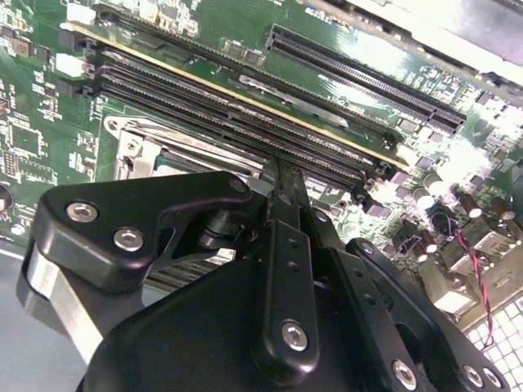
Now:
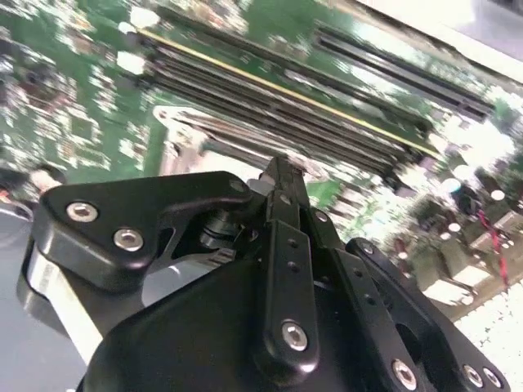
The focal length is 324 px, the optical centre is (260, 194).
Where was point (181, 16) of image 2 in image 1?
[125, 16]
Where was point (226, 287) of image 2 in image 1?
on the gripper
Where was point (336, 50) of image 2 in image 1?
[293, 53]
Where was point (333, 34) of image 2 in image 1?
[289, 36]
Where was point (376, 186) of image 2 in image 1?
[346, 204]
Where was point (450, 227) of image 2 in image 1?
[427, 248]
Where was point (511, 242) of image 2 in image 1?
[492, 265]
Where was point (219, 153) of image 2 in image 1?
[175, 167]
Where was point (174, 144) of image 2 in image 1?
[126, 157]
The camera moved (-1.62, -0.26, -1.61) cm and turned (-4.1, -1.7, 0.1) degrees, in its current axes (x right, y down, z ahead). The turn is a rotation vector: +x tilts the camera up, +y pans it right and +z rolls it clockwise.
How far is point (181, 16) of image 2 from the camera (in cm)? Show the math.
Match in image 1: (125, 16)
Lens distortion: small
Without the rotation = (125, 16) rotated by (4.1, 1.7, -0.1) degrees = (130, -13)
Shift in x = 130 - 181 = -51 px
Pixels from centre = 130 - 260 = -130 px
Depth = (focal length × move right - pixels from centre × move ahead) / shift = (324 × (-1.62) - (-130) × (-1.61)) / (-51) = (-524.88 - 209.3) / (-51) = -734.18 / (-51) = 14.4 cm
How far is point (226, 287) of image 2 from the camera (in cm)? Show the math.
Match in image 1: it moves with the camera, so can't triangulate
Estimated depth ≈ 7.6 cm
